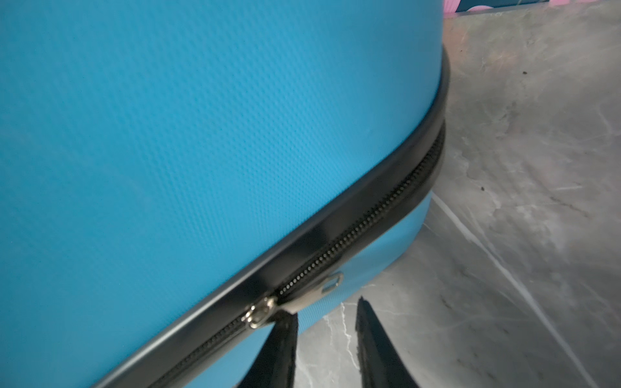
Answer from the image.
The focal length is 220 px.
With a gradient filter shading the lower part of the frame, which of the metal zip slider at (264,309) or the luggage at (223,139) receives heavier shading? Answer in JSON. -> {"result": "the metal zip slider"}
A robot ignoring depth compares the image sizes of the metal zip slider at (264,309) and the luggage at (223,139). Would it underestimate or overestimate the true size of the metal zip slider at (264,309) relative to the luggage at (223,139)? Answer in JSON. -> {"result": "underestimate"}
